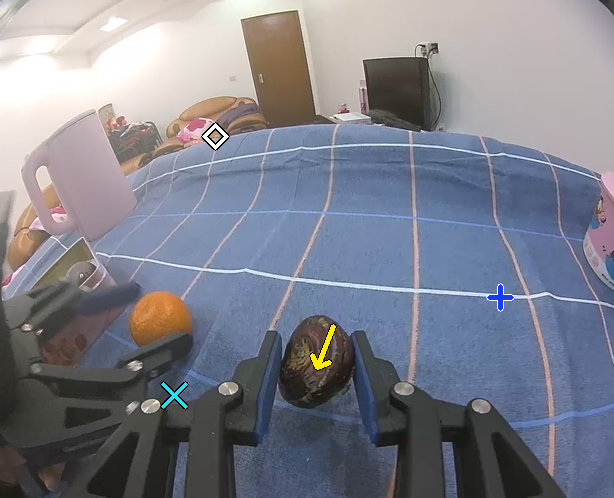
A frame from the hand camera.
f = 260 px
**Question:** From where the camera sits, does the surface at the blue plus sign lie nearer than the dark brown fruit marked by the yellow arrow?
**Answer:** no

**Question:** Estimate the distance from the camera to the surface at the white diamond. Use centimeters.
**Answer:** about 272.0 cm

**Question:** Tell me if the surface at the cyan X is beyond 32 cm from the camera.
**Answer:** no

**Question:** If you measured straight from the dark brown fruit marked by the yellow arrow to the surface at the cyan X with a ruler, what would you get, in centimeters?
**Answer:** about 10.5 cm

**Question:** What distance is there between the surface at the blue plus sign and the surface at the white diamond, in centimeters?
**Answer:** about 314.3 cm

